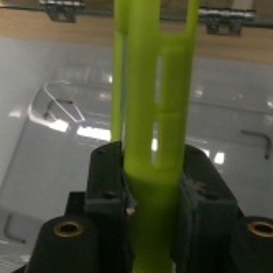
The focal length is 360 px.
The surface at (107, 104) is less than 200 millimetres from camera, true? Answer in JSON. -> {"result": false}
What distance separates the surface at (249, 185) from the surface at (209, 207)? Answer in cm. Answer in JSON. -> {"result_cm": 20.0}
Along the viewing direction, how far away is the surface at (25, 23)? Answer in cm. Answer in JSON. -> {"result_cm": 25.2}
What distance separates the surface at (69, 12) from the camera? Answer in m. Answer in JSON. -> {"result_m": 0.230}
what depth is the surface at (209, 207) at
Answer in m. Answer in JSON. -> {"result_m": 0.076}
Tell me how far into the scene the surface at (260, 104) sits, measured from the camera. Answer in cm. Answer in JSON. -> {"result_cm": 28.4}
